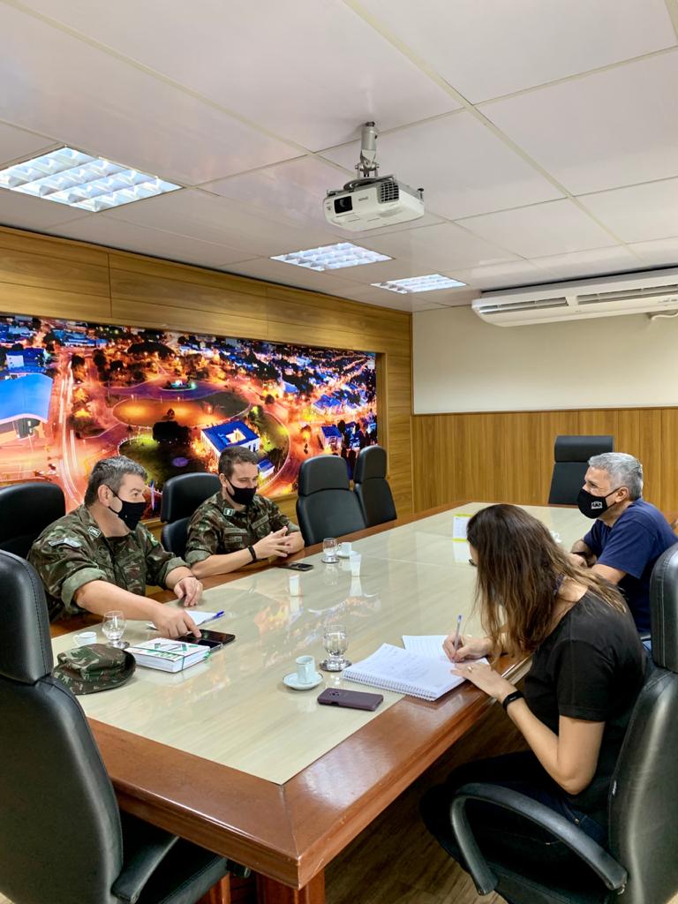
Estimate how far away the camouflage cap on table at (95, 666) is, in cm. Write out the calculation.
Opposite edges: (55, 676), (134, 659)
Physical span ≈ 21.8 cm
Span in pixels = √((134 - 55)² + (676 - 659)²) = 81 px
Focal length ≈ 640 px
Depth = focal length · physical span / span in pixels = 640 · 21.8 / 81 = 172.2 cm
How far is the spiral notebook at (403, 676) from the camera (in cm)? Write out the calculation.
Opposite edges: (356, 662), (457, 687)
Physical span ≈ 27.8 cm
Span in pixels = √((457 - 356)² + (687 - 662)²) = 104 px
Depth = focal length · physical span / span in pixels = 640 · 27.8 / 104 = 171.1 cm
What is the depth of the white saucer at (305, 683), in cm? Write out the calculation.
Opposite edges: (282, 682), (323, 681)
Physical span ≈ 10.5 cm
Span in pixels = √((323 - 282)² + (682 - 681)²) = 41 px
Depth = focal length · physical span / span in pixels = 640 · 10.5 / 41 = 163.9 cm
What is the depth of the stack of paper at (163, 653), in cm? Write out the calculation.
Opposite edges: (129, 647), (200, 662)
Physical span ≈ 21.2 cm
Span in pixels = √((200 - 129)² + (662 - 647)²) = 73 px
Depth = focal length · physical span / span in pixels = 640 · 21.2 / 73 = 185.9 cm
